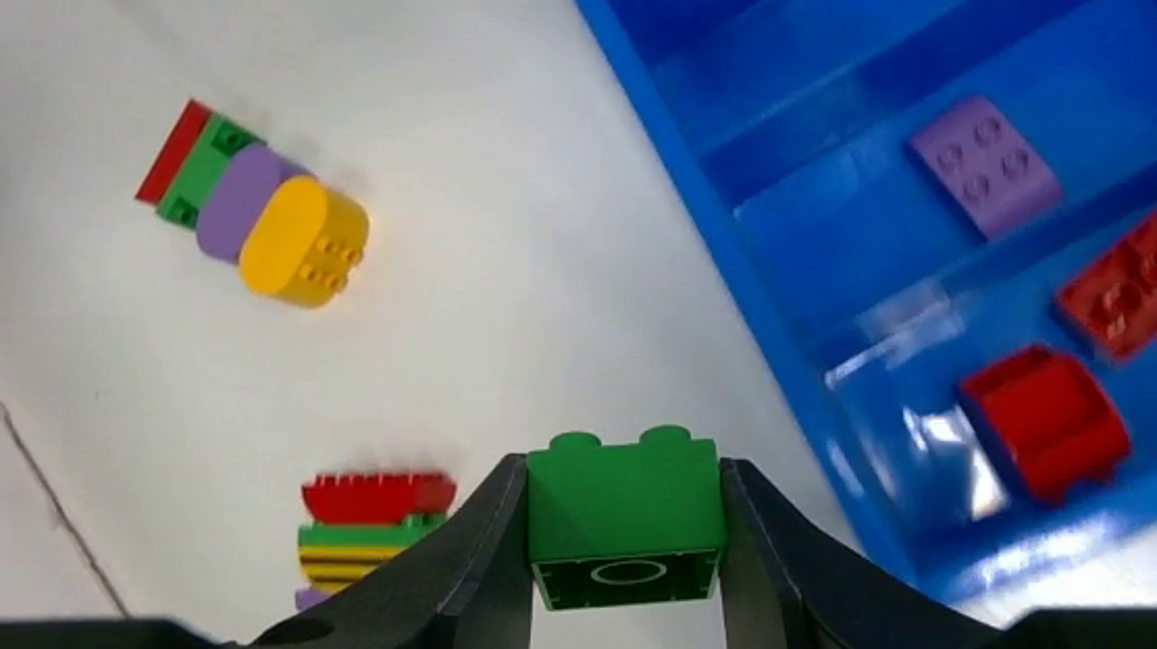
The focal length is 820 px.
How about the red curved lego near (340, 500), does it exceed 9 mm across? yes
Of the two, the red curved lego near (340, 500) and the purple brick near (999, 182), which one is farther back? Answer in a sentence. Comparing how far the red curved lego near (340, 500) and the purple brick near (999, 182) are from the camera, the farther is the red curved lego.
Whats the length of the red curved lego near (340, 500)
Answer in a sentence. The maximum extent of the red curved lego near (340, 500) is roughly 66 mm.
